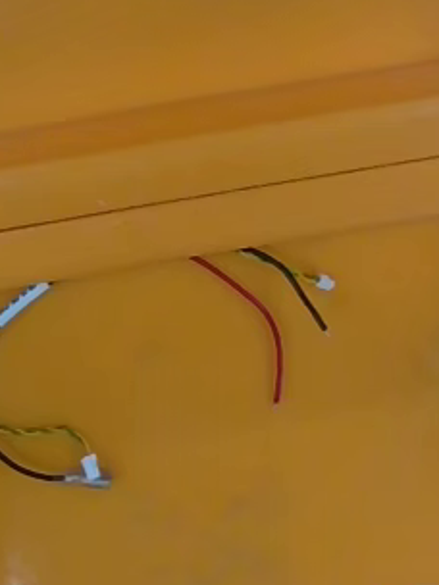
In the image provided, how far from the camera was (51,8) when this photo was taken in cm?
23.4

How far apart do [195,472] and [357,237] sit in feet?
0.344

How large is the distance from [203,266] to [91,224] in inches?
2.99

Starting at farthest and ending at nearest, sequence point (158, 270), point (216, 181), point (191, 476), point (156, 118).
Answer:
point (191, 476), point (158, 270), point (156, 118), point (216, 181)

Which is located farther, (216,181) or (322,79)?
(322,79)

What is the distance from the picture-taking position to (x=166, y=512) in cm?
29.0

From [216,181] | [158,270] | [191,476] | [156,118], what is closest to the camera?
[216,181]

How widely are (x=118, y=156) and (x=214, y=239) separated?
3.2cm

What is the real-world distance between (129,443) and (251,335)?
2.36 inches

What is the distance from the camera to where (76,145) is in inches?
8.16

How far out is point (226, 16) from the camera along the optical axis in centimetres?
23.7

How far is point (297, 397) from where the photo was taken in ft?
0.915

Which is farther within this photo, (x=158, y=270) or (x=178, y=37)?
(x=158, y=270)

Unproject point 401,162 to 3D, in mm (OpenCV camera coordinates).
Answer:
(46, -33, 192)

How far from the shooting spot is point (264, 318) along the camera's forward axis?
0.884ft

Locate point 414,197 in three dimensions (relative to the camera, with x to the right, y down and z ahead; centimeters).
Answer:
(5.0, -2.5, 19.4)

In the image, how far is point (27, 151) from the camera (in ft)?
0.689

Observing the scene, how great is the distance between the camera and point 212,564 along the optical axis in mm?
298

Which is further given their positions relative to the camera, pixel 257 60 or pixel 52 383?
pixel 52 383

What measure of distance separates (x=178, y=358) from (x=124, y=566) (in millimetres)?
87

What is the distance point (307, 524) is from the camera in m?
0.295

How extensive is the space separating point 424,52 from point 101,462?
7.18 inches

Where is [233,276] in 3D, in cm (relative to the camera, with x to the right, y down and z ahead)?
(0.5, -0.6, 26.4)
